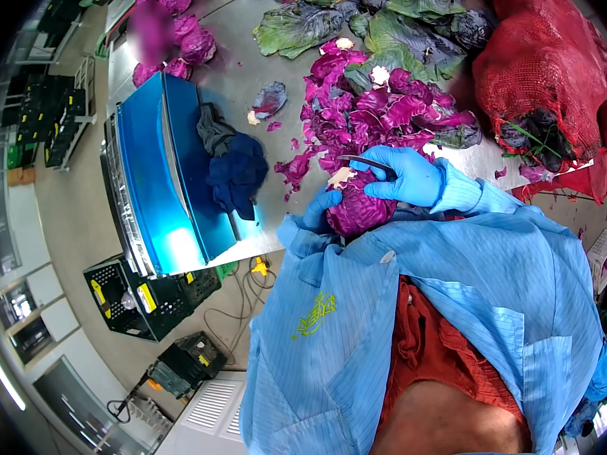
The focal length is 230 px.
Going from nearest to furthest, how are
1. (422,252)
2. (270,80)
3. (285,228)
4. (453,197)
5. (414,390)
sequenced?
(414,390), (422,252), (453,197), (285,228), (270,80)

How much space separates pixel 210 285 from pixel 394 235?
1104mm

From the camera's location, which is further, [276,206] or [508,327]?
[276,206]

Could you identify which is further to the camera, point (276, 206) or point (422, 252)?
point (276, 206)

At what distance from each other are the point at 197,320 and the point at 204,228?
60.65 inches

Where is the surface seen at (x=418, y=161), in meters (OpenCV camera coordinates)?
(0.146, -0.085, 0.263)

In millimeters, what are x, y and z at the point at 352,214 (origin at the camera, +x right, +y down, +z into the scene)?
(70, -19, 327)

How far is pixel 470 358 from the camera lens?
114 mm

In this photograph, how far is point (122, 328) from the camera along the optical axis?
853 millimetres

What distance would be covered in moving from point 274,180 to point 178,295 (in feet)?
2.417

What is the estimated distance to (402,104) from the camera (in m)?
0.409

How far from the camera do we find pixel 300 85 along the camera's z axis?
488 mm

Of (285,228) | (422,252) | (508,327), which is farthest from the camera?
(285,228)

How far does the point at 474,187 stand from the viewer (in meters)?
0.245

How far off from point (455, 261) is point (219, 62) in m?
0.714

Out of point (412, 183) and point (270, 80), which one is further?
point (270, 80)

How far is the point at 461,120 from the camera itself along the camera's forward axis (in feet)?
1.336

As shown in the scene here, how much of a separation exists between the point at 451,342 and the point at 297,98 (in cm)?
55.7

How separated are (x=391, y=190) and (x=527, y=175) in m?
0.494

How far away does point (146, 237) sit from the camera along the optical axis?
0.487 meters

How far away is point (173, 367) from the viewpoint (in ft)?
4.341

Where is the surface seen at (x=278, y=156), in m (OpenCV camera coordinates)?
(-0.063, -0.172, 0.548)

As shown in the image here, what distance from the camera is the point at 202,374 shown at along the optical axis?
4.829 feet
